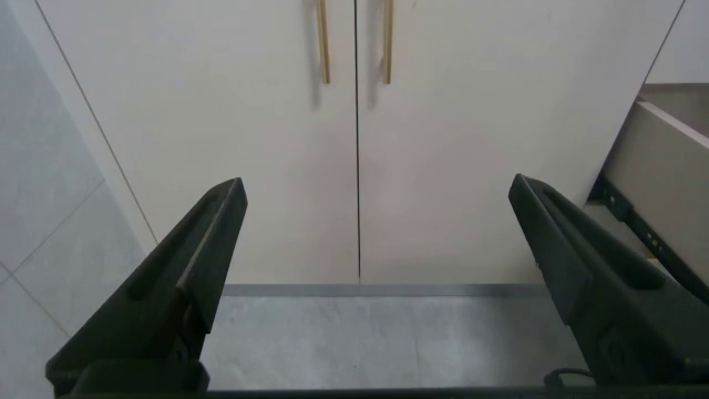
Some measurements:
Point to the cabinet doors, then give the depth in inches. <350, 132>, 21.8 inches
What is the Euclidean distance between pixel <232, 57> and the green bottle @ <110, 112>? I can't see the green bottle here.
